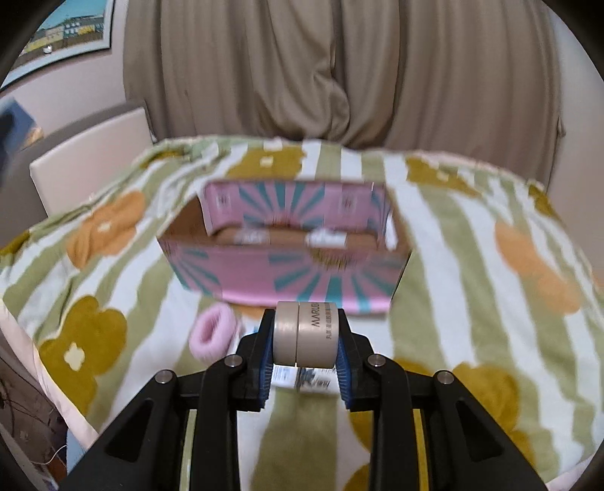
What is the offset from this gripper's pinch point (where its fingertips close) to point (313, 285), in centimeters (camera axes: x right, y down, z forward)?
(1.2, -0.4, 14.8)

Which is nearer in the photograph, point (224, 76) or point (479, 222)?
point (479, 222)

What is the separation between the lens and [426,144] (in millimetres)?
836

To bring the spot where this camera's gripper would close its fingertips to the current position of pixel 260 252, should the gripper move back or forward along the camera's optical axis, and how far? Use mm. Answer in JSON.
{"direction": "forward", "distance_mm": 122}

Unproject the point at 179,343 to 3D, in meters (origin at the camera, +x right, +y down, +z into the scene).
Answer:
(-0.169, 0.118, 0.273)

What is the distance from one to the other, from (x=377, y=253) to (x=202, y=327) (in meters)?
0.214

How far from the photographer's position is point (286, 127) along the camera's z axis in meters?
0.848

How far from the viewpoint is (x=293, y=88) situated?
2.417ft

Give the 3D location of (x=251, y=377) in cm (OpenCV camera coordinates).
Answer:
(-1.7, 3.9, 6.8)

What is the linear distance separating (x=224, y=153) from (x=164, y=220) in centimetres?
42.3

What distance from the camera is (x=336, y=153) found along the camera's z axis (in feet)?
2.407

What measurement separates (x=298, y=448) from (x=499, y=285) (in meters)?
0.391

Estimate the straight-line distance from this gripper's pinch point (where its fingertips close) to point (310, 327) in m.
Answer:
0.034

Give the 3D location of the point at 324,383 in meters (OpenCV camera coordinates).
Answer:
(0.023, 0.132, 0.218)

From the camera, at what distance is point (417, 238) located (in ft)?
1.282

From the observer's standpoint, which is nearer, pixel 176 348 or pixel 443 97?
pixel 176 348

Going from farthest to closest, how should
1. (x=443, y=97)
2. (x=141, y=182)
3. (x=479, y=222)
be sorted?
1. (x=443, y=97)
2. (x=141, y=182)
3. (x=479, y=222)

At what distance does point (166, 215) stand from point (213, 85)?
73.9 cm

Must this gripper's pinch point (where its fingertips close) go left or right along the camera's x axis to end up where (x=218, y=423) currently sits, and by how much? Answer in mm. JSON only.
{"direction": "left", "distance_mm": 22}

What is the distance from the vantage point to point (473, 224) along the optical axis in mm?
370

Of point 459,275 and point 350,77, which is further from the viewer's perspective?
point 350,77

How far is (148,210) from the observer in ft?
1.743

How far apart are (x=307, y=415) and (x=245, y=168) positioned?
67.6 centimetres

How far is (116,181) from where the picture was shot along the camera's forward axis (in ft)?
1.800

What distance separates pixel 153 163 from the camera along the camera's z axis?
611 mm

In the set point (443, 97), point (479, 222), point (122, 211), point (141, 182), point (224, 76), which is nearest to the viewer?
point (479, 222)

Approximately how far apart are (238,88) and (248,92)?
53mm
